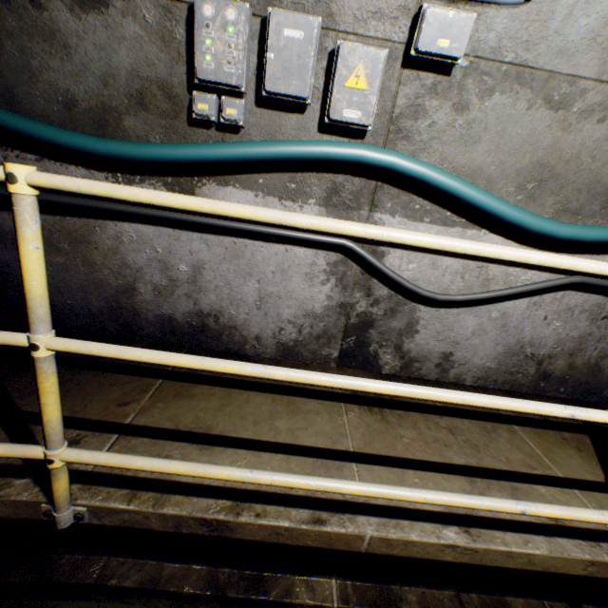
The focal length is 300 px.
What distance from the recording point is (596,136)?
1.99 metres

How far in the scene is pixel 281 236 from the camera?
2.16 m

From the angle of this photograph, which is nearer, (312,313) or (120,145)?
(120,145)

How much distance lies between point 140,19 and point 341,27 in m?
1.17

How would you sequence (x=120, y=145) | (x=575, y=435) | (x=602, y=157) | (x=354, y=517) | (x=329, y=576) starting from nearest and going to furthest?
(x=354, y=517)
(x=329, y=576)
(x=120, y=145)
(x=602, y=157)
(x=575, y=435)

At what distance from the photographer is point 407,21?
1.74 metres

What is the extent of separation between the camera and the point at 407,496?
118cm

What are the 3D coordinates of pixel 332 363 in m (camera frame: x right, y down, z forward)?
(0.25, 0.51, 2.60)

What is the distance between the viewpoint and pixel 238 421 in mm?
1805

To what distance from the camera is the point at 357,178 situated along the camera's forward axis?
2.11m

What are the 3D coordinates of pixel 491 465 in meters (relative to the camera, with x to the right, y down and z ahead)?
(1.10, 0.94, 1.78)

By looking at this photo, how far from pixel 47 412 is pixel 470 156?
2633 millimetres

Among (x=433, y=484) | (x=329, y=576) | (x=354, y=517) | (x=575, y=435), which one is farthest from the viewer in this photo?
(x=575, y=435)

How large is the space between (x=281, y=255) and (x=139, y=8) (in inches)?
64.1

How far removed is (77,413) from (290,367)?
1397 mm

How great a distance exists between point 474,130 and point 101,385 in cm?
291

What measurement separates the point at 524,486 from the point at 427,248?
164 cm

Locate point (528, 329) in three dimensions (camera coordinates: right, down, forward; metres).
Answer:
(1.84, 0.21, 2.50)

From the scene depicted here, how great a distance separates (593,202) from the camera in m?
2.15

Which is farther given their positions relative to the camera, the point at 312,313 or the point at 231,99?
the point at 312,313

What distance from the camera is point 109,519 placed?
1.26 metres

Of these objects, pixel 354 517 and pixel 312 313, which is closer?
pixel 354 517

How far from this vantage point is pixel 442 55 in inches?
67.2
